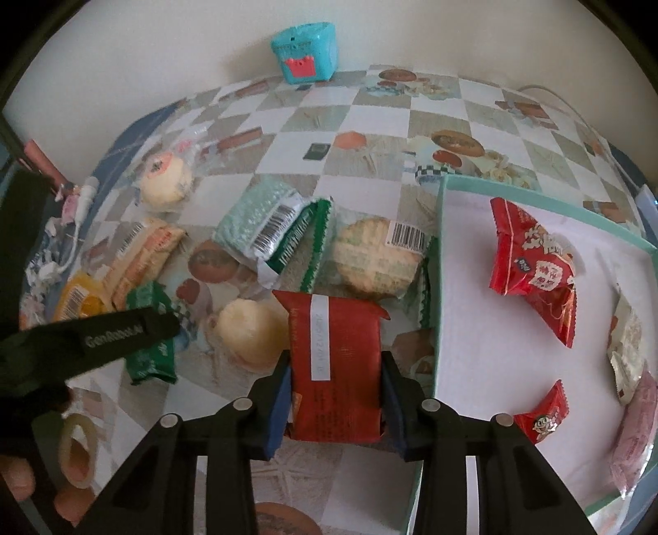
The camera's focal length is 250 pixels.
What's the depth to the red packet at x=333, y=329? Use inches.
Close to 4.2 inches.

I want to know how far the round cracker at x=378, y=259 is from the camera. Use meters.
Its depth is about 0.137 meters.

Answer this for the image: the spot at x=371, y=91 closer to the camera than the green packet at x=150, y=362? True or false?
false

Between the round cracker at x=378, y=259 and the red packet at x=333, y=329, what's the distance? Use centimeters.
Around 5.2 centimeters.

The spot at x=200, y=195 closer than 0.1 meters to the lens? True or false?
false

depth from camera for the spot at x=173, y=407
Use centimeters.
That's 14.5 centimeters.

